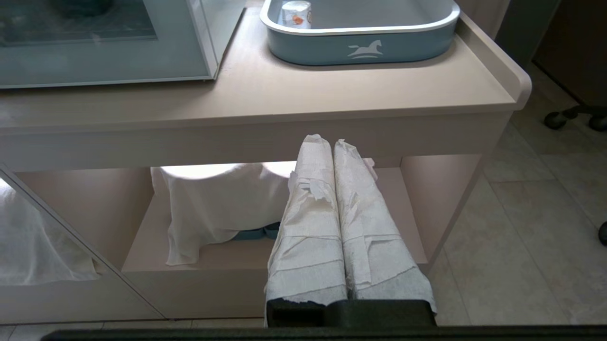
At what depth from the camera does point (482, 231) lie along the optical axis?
127.0cm

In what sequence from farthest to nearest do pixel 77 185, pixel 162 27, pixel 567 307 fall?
pixel 567 307, pixel 77 185, pixel 162 27

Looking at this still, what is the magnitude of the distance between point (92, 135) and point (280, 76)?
0.299m

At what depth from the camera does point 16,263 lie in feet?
2.701

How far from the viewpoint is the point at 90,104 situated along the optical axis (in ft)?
1.570

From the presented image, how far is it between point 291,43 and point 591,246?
1.437 meters

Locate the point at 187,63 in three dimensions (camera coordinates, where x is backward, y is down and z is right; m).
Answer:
(-0.466, -0.162, -0.176)

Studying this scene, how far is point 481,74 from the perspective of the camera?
0.477 m

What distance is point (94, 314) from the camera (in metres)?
1.034

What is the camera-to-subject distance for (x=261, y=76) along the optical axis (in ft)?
1.664

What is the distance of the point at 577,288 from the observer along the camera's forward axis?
1.112m

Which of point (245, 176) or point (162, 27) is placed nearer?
point (162, 27)

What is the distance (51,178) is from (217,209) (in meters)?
0.333

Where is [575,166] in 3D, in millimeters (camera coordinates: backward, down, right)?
(-1465, -18, 1290)

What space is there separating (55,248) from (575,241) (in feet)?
5.830

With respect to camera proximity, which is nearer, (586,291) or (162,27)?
(162,27)

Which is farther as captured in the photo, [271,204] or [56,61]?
[271,204]

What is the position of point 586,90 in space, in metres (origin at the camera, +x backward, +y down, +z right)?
(-1.709, -0.442, 1.561)

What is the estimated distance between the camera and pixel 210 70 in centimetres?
47.8

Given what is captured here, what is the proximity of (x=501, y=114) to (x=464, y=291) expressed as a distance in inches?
35.26

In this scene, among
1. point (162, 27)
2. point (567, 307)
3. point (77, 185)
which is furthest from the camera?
point (567, 307)

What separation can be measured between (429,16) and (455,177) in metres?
0.322

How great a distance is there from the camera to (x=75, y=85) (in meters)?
0.500
